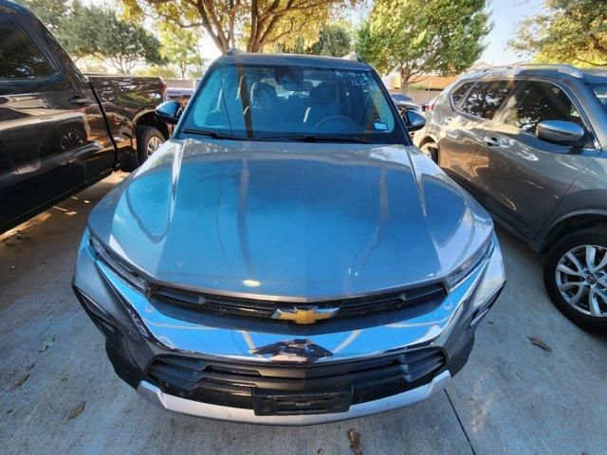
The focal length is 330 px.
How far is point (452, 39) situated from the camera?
2311 cm

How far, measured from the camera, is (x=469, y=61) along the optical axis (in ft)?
82.1

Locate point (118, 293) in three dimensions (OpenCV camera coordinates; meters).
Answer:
(-0.69, 0.25, 1.23)

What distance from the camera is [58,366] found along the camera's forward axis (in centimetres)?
202

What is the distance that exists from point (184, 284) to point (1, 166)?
210cm

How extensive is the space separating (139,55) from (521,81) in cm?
3596

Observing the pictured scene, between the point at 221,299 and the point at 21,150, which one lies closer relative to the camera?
the point at 221,299

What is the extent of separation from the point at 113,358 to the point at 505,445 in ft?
6.48

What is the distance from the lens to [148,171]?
1.81 m

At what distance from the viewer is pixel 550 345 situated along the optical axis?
2369 mm

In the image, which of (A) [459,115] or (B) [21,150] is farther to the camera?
(A) [459,115]

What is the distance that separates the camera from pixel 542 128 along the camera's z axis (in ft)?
8.72

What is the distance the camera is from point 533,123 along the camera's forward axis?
122 inches

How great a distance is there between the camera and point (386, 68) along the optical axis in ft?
85.5

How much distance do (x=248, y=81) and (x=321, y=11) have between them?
43.5 ft

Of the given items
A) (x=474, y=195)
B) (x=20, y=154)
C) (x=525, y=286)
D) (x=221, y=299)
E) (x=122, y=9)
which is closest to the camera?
(x=221, y=299)

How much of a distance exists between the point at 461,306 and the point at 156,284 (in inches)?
45.8

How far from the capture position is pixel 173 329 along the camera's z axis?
115 cm

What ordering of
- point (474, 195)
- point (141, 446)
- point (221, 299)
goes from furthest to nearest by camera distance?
point (474, 195)
point (141, 446)
point (221, 299)

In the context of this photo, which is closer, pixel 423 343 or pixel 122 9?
pixel 423 343

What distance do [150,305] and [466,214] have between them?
1.44 m

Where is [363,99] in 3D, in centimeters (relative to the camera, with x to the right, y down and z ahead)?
(47, -101, 258)

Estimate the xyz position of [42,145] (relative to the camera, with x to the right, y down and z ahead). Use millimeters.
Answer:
(-2098, -659, 2645)
